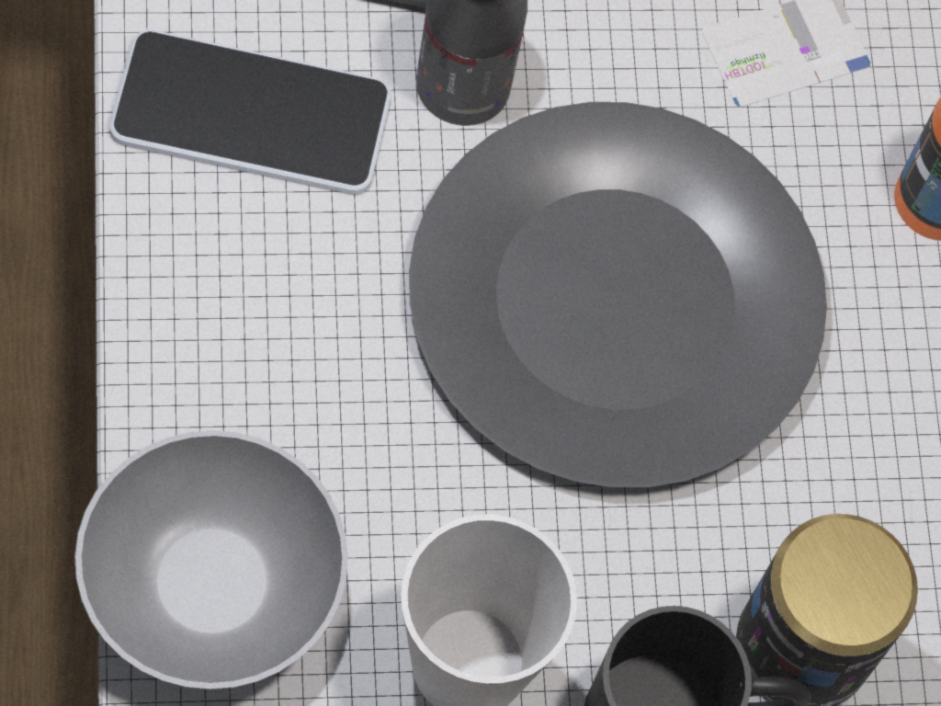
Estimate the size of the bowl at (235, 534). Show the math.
Real size: about 13.7 cm
Endpoints: (118, 653), (304, 466)
Size in pixels = sqrt((304 - 118)^2 + (653 - 466)^2) = 264 px
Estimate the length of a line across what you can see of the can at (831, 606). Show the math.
Real size: about 9.1 cm
Endpoints: (790, 677), (878, 525)
Size in pixels = sqrt((878 - 790)^2 + (677 - 525)^2) = 176 px
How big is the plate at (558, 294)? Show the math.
Real size: about 23.0 cm
Endpoints: (409, 294), (825, 294)
Size in pixels = 825 - 409 = 416 px
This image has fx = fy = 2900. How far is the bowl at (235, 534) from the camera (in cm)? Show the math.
Distance = focal length * real size / size in pixels = 2900 * 13.7 / 264 = 150.5 cm
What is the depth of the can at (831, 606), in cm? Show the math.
Distance = focal length * real size / size in pixels = 2900 * 9.1 / 176 = 149.9 cm
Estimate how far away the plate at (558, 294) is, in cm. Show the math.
Distance = focal length * real size / size in pixels = 2900 * 23.0 / 416 = 160.3 cm
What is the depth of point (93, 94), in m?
2.424
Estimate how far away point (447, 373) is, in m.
1.566
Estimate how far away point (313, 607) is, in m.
1.501
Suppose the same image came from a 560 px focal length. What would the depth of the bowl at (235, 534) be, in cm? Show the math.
Distance = focal length * real size / size in pixels = 560 * 13.7 / 264 = 29.1 cm
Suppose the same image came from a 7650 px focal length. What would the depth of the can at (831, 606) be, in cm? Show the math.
Distance = focal length * real size / size in pixels = 7650 * 9.1 / 176 = 395.5 cm
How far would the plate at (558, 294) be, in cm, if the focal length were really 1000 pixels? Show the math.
Distance = focal length * real size / size in pixels = 1000 * 23.0 / 416 = 55.3 cm
